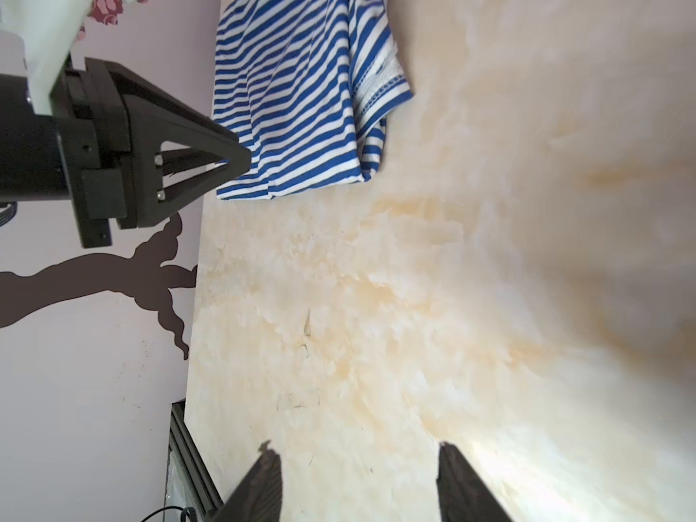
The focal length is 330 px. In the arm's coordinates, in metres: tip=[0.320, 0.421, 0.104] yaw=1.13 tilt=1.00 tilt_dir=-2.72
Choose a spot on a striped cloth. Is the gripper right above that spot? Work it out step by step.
Striped cloth: at (311, 81)
Spot straight below the gripper: (499, 410)
Gap right in the picture ≈ -0.115 m
Gap up in the picture ≈ 0.201 m
Picture right, in the arm's axes = (cos(yaw), sin(yaw)) = (cos(1.13), sin(1.13)) = (0.427, 0.904)
Picture up, in the arm's axes = (-sin(yaw), cos(yaw)) = (-0.904, 0.427)
Move = gap right × picture right + gap up × picture up = -0.115 × (0.427, 0.904) + 0.201 × (-0.904, 0.427) = (-0.231, -0.018) m
Target = tip + move = (0.320, 0.421) + (-0.231, -0.018) = (0.089, 0.403) m
Distance to move = √((-0.231)² + (-0.018)²) = 0.232 m
Lined up (within 0.02 m)? 0.232 ≥ 0.02, so no
